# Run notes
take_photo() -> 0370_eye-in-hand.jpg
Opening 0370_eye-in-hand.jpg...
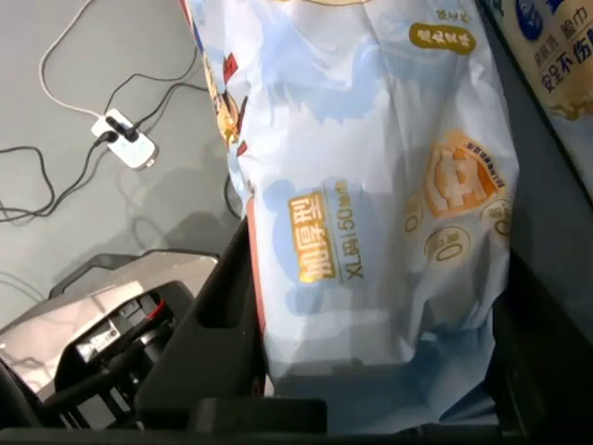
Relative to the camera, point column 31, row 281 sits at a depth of one hundred twenty-five centimetres.
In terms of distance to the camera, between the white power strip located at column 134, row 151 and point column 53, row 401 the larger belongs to the white power strip located at column 134, row 151.
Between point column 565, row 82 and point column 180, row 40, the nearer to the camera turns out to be point column 565, row 82.
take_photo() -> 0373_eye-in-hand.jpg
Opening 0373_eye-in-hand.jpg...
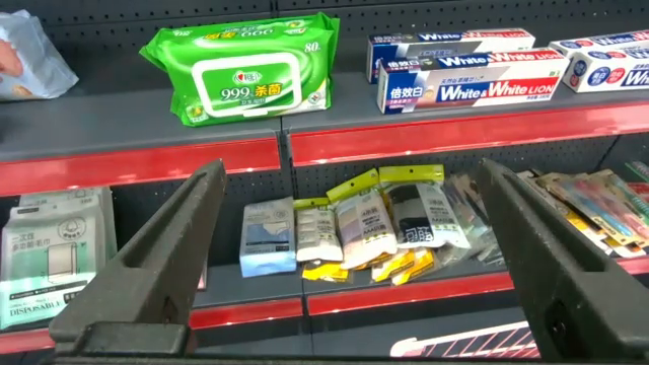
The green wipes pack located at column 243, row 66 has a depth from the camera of thirty-seven centimetres.
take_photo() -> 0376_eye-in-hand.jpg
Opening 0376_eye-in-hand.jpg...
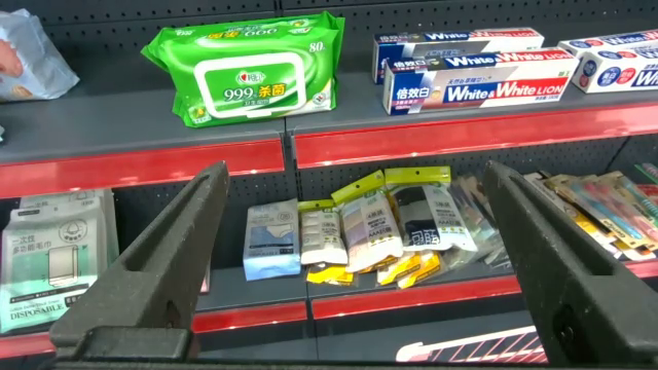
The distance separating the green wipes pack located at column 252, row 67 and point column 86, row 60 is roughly forty centimetres.
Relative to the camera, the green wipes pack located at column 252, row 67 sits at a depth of thirty-seven centimetres.
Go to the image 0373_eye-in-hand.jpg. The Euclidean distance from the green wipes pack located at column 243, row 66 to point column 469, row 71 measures twenty-eight centimetres.
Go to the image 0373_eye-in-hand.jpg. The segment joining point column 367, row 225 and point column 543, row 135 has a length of forty-two centimetres.
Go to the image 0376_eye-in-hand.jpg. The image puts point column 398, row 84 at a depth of forty-one centimetres.
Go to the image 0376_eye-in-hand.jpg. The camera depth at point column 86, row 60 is fifty-eight centimetres.
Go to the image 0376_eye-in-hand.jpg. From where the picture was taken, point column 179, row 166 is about forty centimetres away.
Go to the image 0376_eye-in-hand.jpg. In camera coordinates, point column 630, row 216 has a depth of eighty-nine centimetres.
